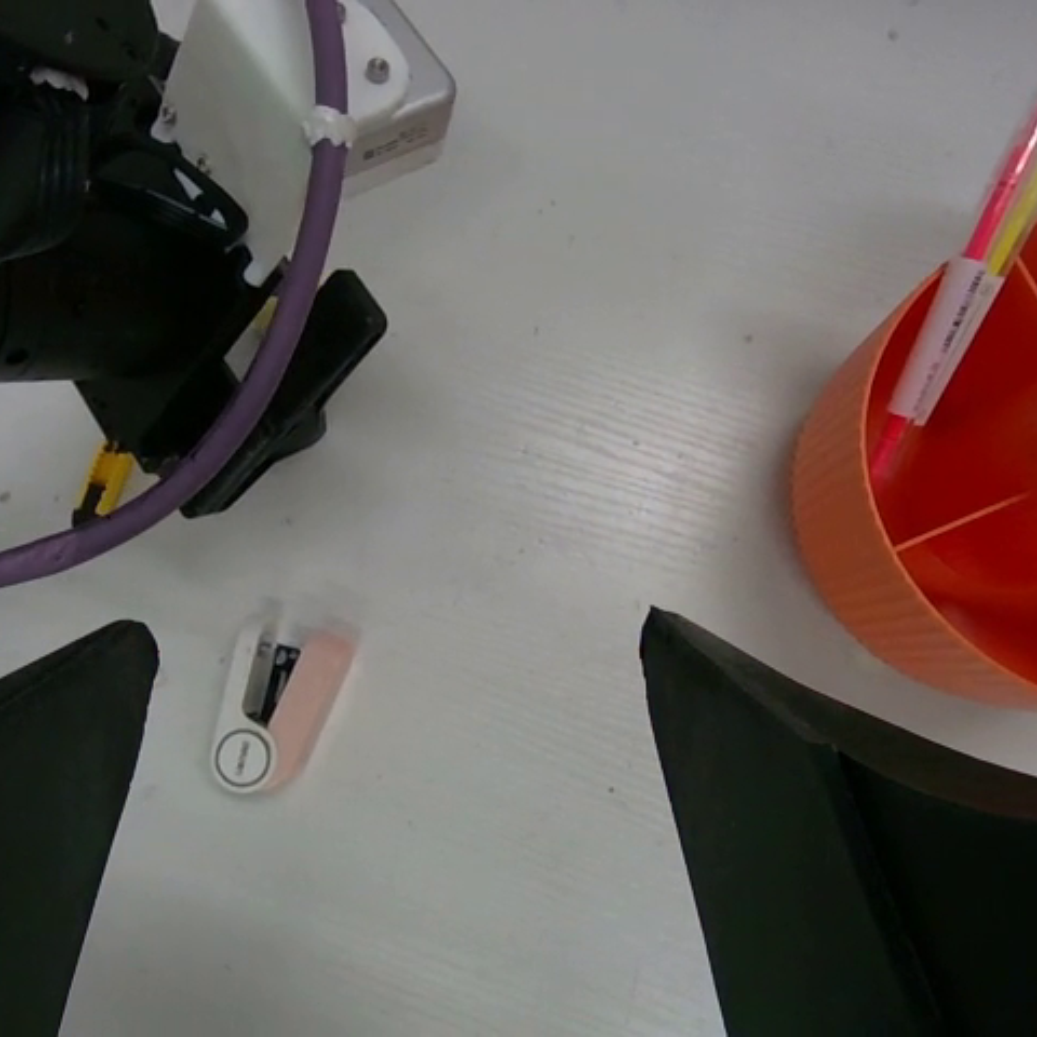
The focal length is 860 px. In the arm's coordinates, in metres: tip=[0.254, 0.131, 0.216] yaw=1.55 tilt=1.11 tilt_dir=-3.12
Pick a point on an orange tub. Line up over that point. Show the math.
Orange tub: at (971, 573)
Where the gripper would land: (465, 687)
Gap right in the image ≈ 0.172 m
Gap up in the image ≈ 0.032 m
Image right, in the arm's axes = (cos(yaw), sin(yaw)) = (cos(1.55), sin(1.55)) = (0.021, 1.000)
Image up, in the arm's axes = (-sin(yaw), cos(yaw)) = (-1.000, 0.021)
Move = gap right · image right + gap up · image up = 0.172 · (0.021, 1.000) + 0.032 · (-1.000, 0.021) = (-0.028, 0.173) m
New position = tip + move = (0.254, 0.131) + (-0.028, 0.173) = (0.226, 0.304) m
Distance to move = √((-0.028)² + 0.173²) = 0.175 m
Lined up already (within 0.02 m)? 0.175 ≥ 0.02, so no
